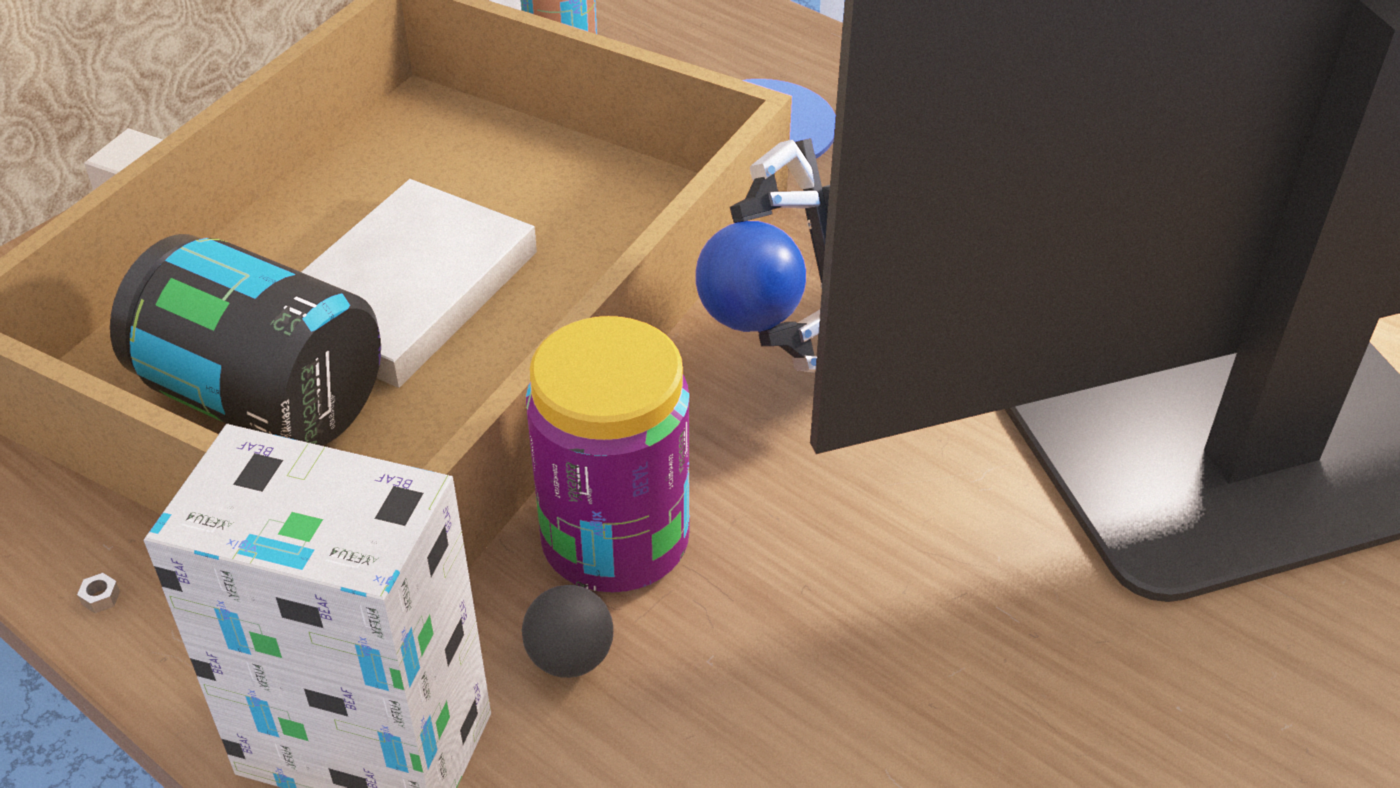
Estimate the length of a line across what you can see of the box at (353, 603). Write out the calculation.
Physical size ≈ 11.5 cm
Endpoints: (180, 632), (469, 585)
Size in the image = √((469 - 180)² + (632 - 585)²) = 293 px
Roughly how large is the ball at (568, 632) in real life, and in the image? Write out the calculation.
Physical size ≈ 4.2 cm
Endpoints: (568, 585), (568, 677)
Size in the image = 677 - 585 = 92 px
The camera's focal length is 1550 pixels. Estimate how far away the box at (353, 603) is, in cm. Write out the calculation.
Distance = focal length × physical size / size in the image = 1550 × 11.5 / 293 = 60.8 cm
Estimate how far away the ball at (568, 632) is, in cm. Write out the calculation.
Distance = focal length × physical size / size in the image = 1550 × 4.2 / 92 = 70.8 cm
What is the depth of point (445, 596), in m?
0.620
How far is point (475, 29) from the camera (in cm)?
102.4
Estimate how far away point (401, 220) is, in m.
0.934
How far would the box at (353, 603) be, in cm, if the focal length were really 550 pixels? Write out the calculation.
Distance = focal length × physical size / size in the image = 550 × 11.5 / 293 = 21.6 cm
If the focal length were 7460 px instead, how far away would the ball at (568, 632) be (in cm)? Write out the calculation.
Distance = focal length × physical size / size in the image = 7460 × 4.2 / 92 = 340.6 cm
